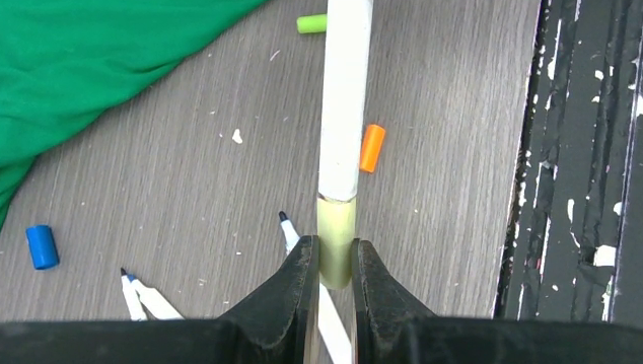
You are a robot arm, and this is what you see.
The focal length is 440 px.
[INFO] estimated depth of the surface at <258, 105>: 31.8 cm.
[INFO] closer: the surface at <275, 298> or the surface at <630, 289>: The surface at <275, 298>.
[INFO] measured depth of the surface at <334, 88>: 12.5 cm.
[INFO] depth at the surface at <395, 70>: 30.1 cm.
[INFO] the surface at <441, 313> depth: 27.1 cm.
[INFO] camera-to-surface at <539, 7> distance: 28.7 cm.
